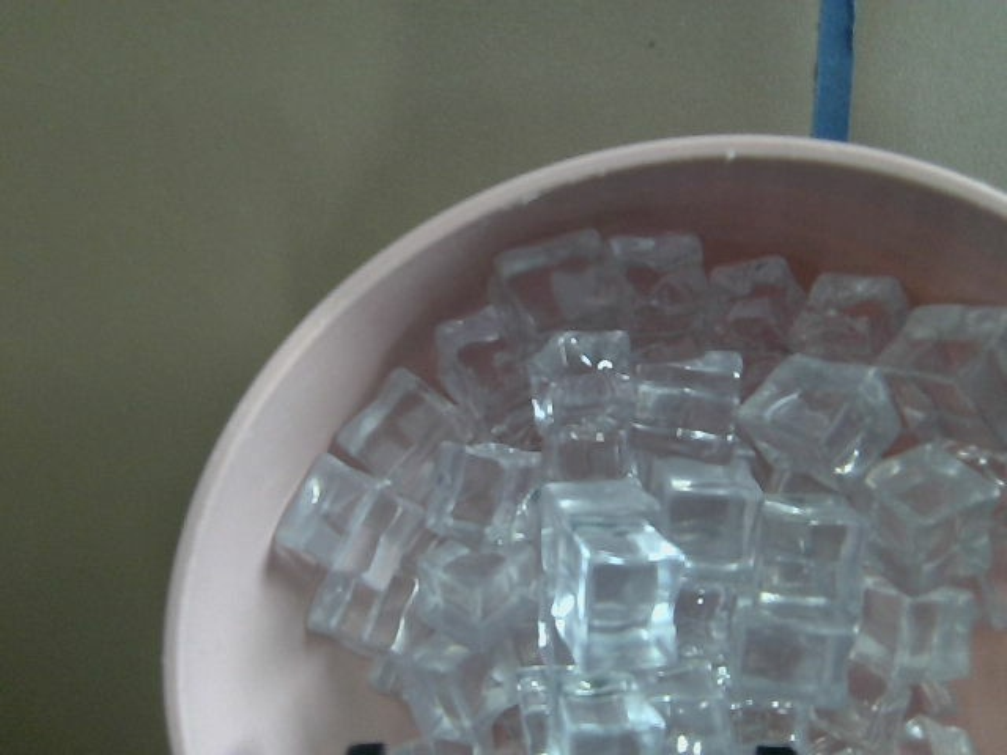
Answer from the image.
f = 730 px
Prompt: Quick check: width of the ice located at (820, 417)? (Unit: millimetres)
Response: approximately 29 mm

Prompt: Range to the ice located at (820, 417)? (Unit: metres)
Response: approximately 0.157 m

